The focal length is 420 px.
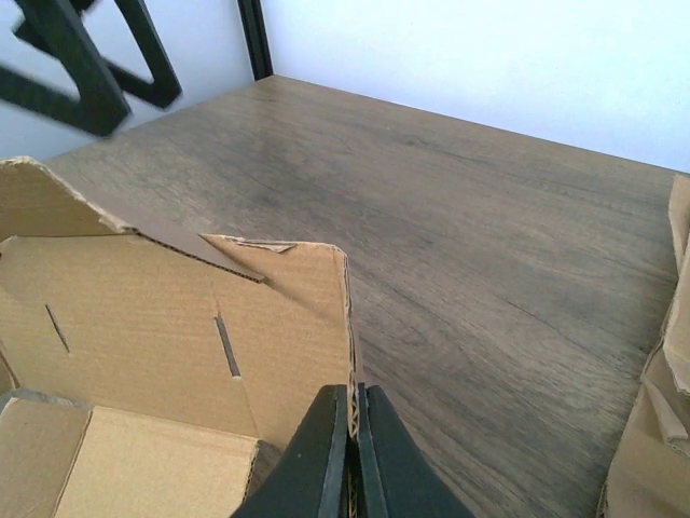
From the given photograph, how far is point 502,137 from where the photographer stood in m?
0.497

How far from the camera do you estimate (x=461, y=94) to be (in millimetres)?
557

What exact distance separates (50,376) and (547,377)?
278 millimetres

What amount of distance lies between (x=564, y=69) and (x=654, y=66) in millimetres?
83

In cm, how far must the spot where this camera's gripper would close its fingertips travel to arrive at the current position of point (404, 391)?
16.7

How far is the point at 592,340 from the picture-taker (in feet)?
0.875

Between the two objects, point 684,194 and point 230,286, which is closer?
point 230,286

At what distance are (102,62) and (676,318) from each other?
0.956 ft

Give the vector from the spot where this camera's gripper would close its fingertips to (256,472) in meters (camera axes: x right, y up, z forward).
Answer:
(-0.039, -0.057, 0.085)

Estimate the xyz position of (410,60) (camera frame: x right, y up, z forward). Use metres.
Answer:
(0.094, 0.276, 0.584)

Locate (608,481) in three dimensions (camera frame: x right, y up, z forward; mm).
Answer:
(121, -102, 190)

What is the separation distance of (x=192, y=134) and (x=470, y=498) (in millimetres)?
555

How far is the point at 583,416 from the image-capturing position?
0.230 meters

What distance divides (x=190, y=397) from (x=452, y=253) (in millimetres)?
231

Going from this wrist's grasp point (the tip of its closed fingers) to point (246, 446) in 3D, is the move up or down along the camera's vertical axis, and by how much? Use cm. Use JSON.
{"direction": "down", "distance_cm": 4.9}

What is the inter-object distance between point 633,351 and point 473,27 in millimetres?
413

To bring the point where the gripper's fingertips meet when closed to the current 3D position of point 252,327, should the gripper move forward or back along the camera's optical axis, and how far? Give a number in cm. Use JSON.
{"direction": "forward", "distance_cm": 5.9}

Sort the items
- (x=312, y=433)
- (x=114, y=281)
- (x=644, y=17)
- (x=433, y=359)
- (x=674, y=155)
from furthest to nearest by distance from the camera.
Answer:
(x=674, y=155)
(x=644, y=17)
(x=433, y=359)
(x=114, y=281)
(x=312, y=433)

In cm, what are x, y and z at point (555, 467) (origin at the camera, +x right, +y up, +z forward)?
(10.8, -10.5, 21.0)

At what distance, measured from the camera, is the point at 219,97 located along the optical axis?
0.704 m

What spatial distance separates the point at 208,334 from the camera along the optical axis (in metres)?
0.167

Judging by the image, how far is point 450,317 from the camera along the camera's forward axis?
11.53 inches

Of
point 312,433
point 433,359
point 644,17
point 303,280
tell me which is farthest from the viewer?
point 644,17

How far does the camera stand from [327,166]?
18.85 inches

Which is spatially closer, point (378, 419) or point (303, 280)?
point (378, 419)

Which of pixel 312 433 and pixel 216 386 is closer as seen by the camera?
pixel 312 433

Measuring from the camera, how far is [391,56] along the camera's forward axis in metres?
0.602
